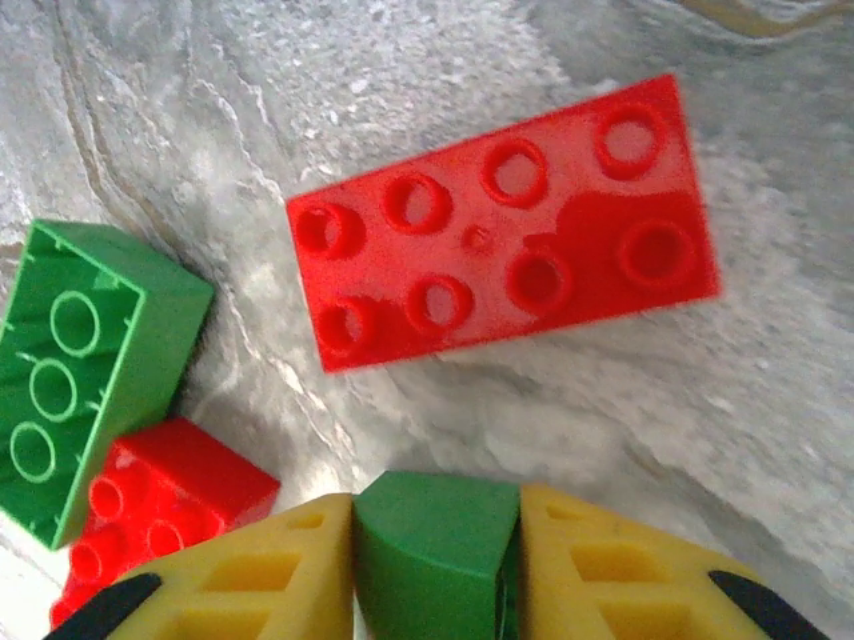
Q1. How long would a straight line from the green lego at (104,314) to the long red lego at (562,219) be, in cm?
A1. 8.9 centimeters

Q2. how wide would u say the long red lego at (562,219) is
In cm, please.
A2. 3.0 centimeters

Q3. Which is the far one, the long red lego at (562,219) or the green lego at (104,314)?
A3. the green lego

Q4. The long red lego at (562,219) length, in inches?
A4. 2.4 inches

